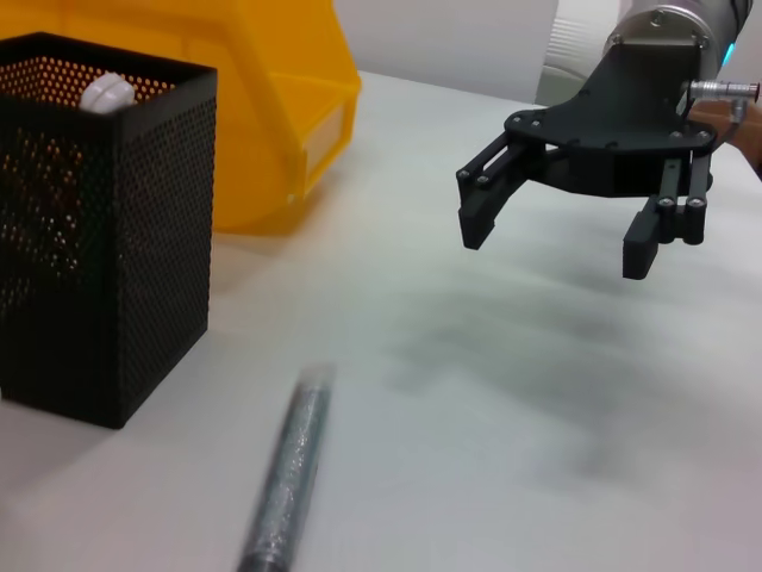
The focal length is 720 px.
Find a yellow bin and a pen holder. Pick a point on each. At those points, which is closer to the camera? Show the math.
Yellow bin: at (289, 80), depth: about 46.3 cm
Pen holder: at (107, 193), depth: about 20.9 cm
Comparison: 20.9 < 46.3
Closer to the camera: pen holder
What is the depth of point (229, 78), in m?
0.343
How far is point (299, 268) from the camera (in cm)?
37.4
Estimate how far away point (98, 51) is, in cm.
26.7
